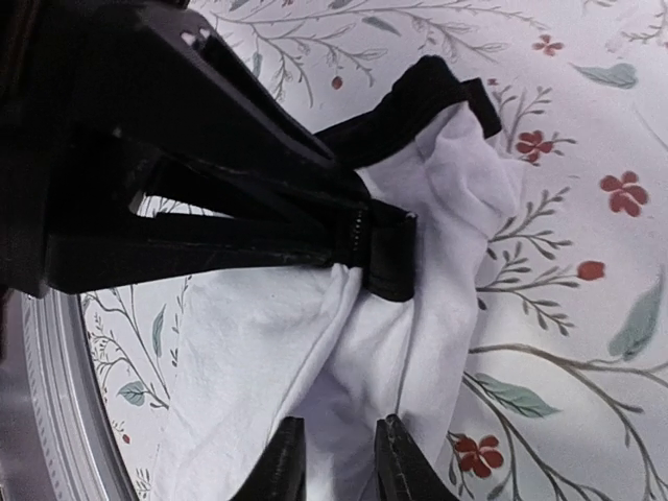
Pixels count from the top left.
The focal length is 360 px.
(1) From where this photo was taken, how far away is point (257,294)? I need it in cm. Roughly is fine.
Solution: 13 centimeters
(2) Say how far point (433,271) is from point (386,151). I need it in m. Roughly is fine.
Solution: 0.04 meters
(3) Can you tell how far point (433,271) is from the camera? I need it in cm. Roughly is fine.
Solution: 10 centimeters
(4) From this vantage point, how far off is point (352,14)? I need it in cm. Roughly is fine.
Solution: 16 centimeters
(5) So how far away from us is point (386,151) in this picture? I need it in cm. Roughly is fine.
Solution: 12 centimeters
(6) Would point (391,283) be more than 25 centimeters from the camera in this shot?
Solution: No
